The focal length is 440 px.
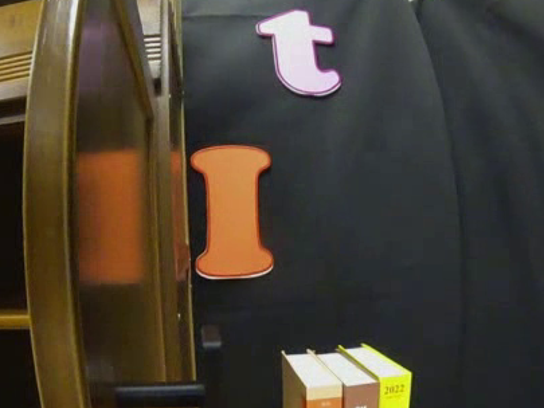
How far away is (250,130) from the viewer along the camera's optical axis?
549 mm

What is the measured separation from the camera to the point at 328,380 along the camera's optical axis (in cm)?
22.6

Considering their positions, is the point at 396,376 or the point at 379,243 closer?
the point at 396,376

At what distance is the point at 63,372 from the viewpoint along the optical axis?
0.087m

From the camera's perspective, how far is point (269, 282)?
0.522 metres

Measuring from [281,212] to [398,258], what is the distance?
0.177 m

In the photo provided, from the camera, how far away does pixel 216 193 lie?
1.708 ft

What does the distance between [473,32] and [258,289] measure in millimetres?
616

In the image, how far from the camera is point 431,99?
612 mm

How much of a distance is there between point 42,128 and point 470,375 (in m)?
0.727

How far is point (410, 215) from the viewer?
57.8 cm

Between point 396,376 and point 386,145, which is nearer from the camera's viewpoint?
point 396,376

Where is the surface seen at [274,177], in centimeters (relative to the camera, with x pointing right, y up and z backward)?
(0.4, 3.8, -54.5)

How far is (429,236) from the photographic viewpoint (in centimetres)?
58.2

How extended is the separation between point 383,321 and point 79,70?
0.539m

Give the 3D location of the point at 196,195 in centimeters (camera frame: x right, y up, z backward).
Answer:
(-9.0, 1.3, -51.4)

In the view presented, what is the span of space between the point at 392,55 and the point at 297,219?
13.04 inches

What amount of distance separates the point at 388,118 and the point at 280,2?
256 millimetres

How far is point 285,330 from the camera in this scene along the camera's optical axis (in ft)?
1.691

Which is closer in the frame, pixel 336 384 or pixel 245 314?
pixel 336 384

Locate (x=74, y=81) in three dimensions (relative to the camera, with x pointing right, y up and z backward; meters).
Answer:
(-0.049, 0.038, -0.099)
